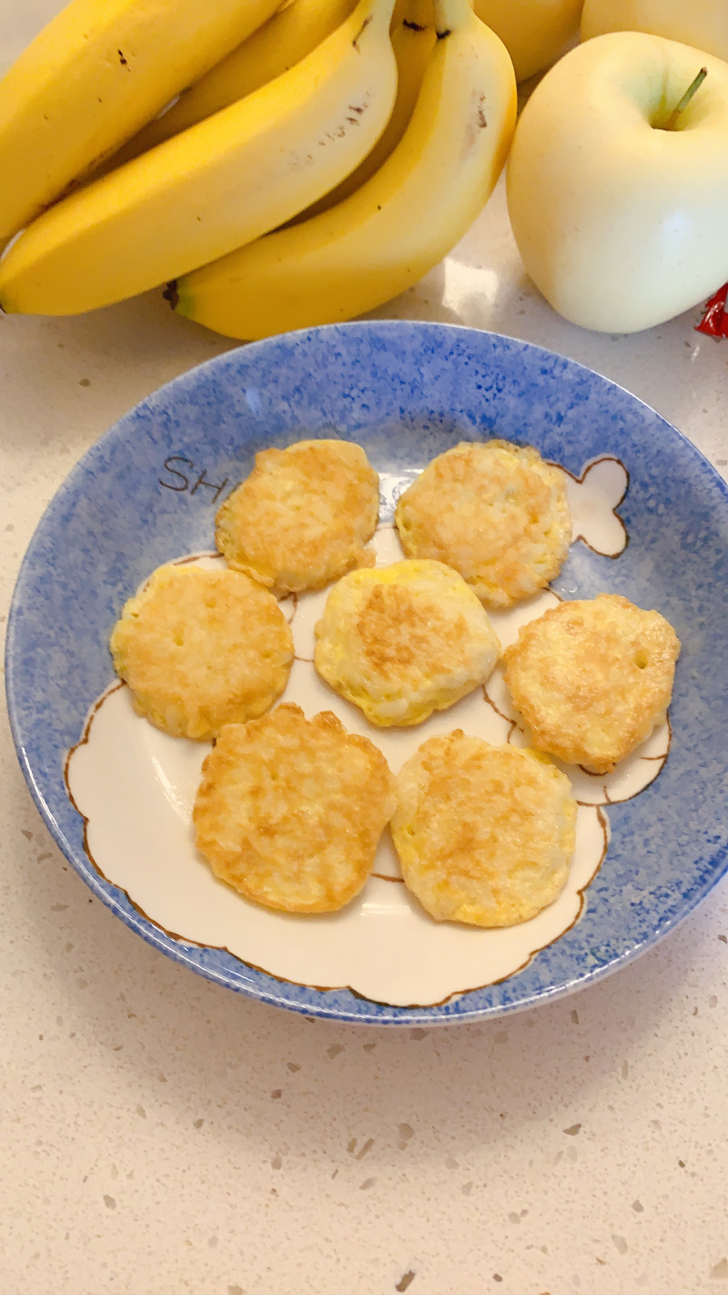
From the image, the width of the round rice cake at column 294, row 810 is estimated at 5.8cm.
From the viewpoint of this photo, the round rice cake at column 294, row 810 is 30.0cm away.
